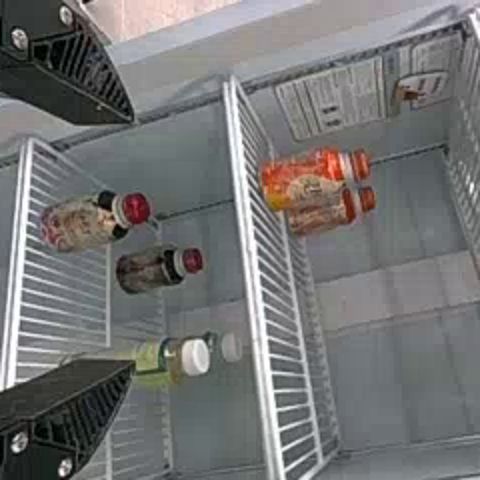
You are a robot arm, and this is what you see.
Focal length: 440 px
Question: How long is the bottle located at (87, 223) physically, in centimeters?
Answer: 13.9 centimeters

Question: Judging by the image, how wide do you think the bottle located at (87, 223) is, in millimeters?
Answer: 62 millimeters

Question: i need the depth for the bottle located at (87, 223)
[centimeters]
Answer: 52.7 centimeters

